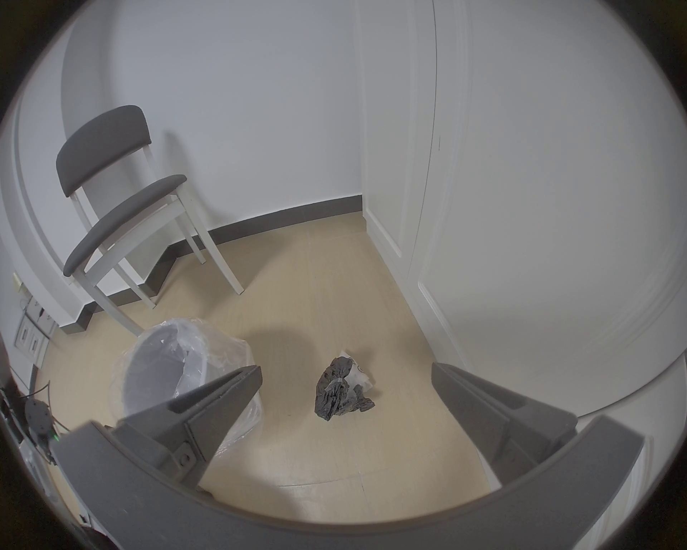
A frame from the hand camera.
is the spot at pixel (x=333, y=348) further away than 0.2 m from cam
yes

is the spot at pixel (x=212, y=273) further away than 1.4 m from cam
no

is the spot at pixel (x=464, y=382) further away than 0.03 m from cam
yes

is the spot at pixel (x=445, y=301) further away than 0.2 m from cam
yes

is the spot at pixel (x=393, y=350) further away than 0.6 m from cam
no

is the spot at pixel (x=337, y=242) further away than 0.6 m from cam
yes

